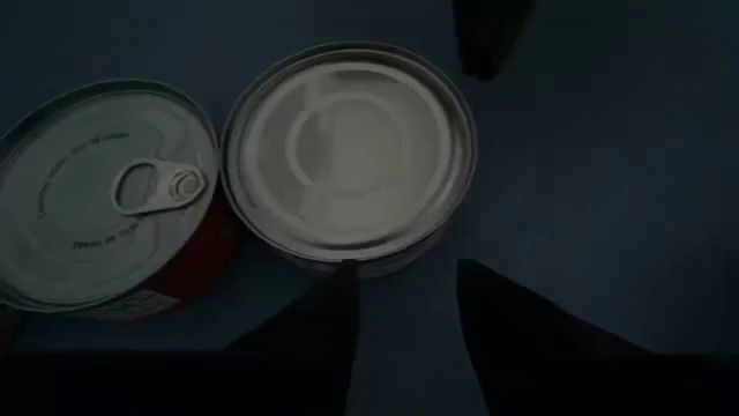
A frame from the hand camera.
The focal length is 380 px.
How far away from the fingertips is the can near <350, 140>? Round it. around 2 inches
